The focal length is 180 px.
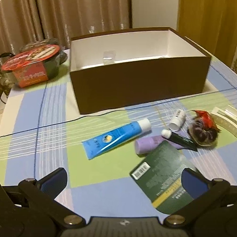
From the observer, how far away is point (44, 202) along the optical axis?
68mm

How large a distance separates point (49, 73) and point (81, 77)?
0.229m

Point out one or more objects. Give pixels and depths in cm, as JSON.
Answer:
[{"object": "blue tube", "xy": [115, 136], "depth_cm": 33.6}, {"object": "checked tablecloth", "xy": [53, 108], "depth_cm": 43.3}]

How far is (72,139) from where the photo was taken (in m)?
0.359

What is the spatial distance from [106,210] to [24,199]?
19.9cm

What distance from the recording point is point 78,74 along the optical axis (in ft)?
1.097

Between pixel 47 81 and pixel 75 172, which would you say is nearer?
pixel 75 172

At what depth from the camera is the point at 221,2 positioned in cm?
68.7

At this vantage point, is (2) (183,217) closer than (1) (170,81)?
Yes

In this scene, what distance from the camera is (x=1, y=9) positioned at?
102.0 cm

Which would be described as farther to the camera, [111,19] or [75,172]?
[111,19]

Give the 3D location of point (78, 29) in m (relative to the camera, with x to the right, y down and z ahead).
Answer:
(-0.375, -0.822, 1.433)

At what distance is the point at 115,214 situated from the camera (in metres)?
0.241

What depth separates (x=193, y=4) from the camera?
68.6 centimetres

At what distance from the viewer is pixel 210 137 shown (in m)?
0.299

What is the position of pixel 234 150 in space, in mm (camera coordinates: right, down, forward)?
(242, 65, 304)

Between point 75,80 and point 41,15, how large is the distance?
4.336 ft

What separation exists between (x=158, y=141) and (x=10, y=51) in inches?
63.64
